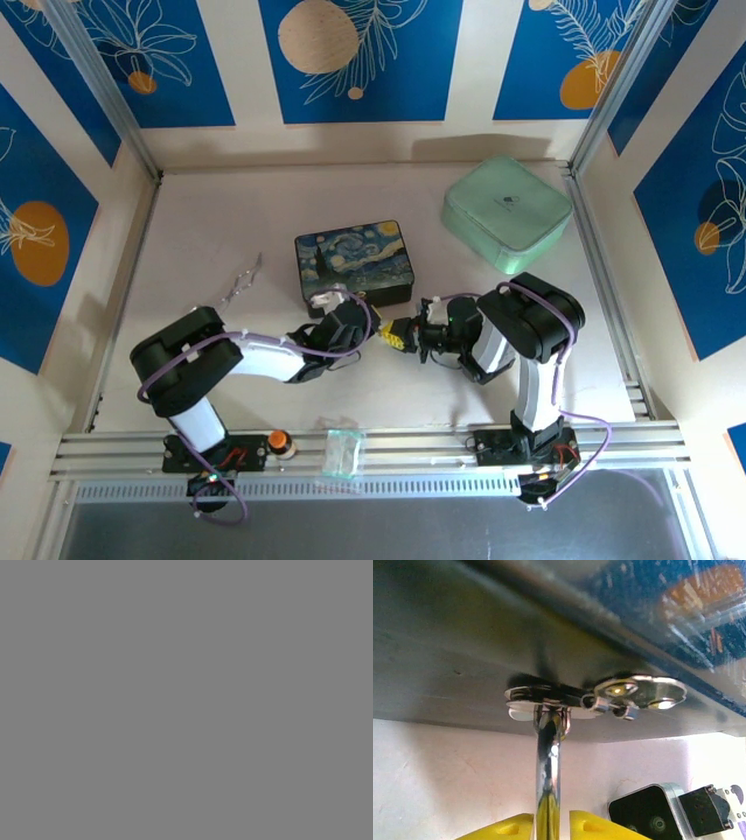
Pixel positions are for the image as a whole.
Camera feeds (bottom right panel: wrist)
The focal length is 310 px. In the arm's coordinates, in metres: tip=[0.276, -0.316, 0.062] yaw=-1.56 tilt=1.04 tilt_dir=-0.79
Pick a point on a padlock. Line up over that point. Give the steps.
Padlock: pixel (546, 785)
Where the gripper would land: (467, 815)
Gap right in the image ≈ -0.019 m, ignoring height (the point only appears right of the landing spot because of the viewpoint)
Gap up in the image ≈ 0.013 m
Image right, in the arm's axes = (cos(yaw), sin(yaw)) = (cos(-1.56), sin(-1.56)) = (0.011, -1.000)
Image up, in the arm's axes = (-sin(yaw), cos(yaw)) = (1.000, 0.011)
Move = gap right × image right + gap up × image up = -0.019 × (0.011, -1.000) + 0.013 × (1.000, 0.011) = (0.013, 0.019) m
Target = tip + move = (0.276, -0.316) + (0.013, 0.019) = (0.289, -0.297) m
Length of the move = √(0.013² + 0.019²) = 0.023 m
Lined up already (within 0.02 m)? 0.023 ≥ 0.02, so no
